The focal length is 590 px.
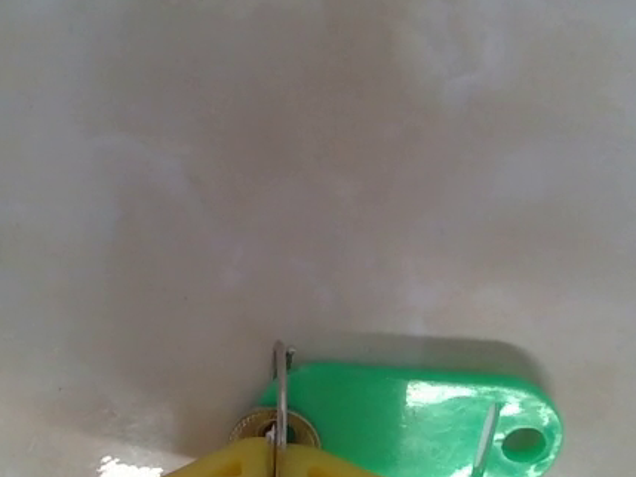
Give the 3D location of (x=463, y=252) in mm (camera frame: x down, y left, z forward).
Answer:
(2, -22, 90)

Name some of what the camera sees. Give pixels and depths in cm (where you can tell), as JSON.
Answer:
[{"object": "green-tagged key", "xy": [423, 422], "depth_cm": 9.2}, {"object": "thin metal ring", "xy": [279, 397]}]

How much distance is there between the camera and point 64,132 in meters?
0.082

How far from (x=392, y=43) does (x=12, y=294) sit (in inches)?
2.67

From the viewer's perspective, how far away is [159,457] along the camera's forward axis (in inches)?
3.75

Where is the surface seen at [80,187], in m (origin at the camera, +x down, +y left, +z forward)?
(-0.008, 0.035, 0.084)

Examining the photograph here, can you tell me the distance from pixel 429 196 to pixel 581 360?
3.7cm

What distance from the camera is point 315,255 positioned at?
88mm

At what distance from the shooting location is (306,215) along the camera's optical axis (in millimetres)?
87

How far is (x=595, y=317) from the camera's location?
93mm

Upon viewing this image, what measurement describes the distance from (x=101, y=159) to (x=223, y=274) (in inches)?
0.97

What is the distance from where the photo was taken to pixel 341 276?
0.293 ft

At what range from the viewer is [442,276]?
90 mm

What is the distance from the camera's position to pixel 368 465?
0.095m

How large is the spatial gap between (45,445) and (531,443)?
0.264 ft
